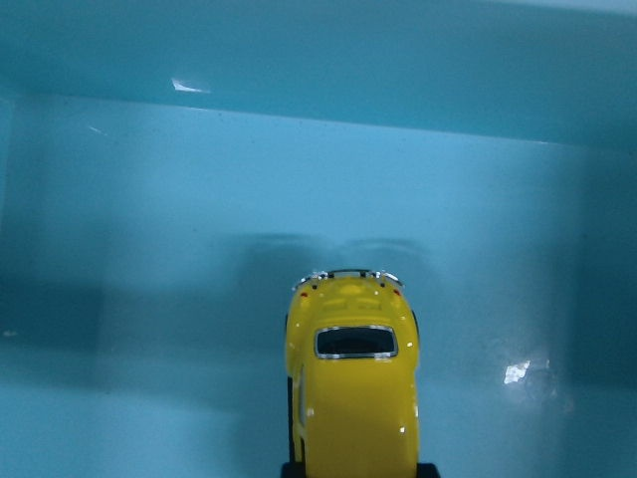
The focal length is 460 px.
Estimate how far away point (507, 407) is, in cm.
20.7
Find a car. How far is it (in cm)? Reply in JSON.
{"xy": [352, 341], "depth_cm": 13.4}
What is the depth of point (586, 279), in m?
0.21
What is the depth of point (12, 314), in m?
0.21
